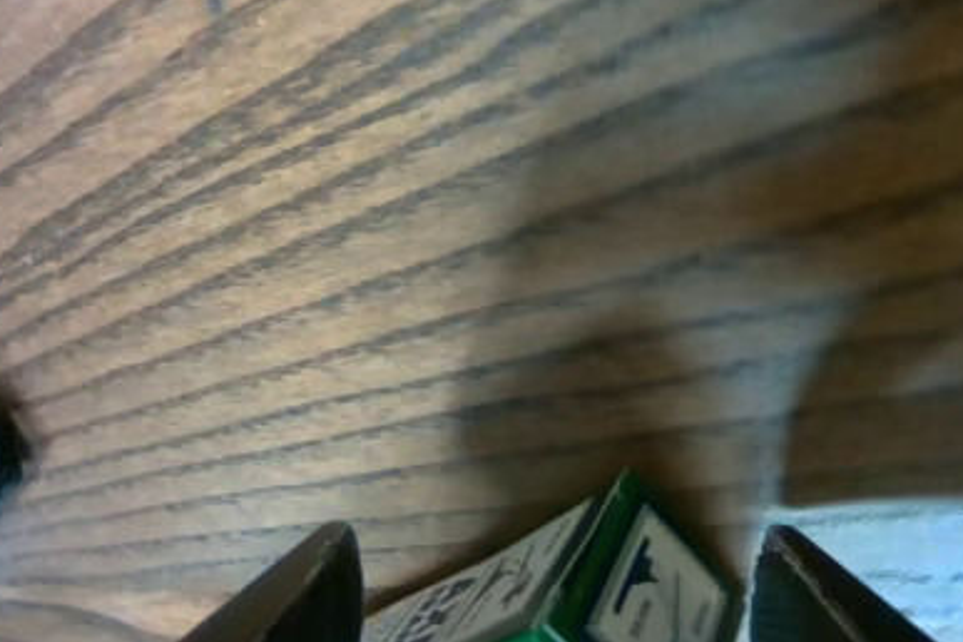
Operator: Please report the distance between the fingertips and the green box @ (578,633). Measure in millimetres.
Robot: It's 10 mm.
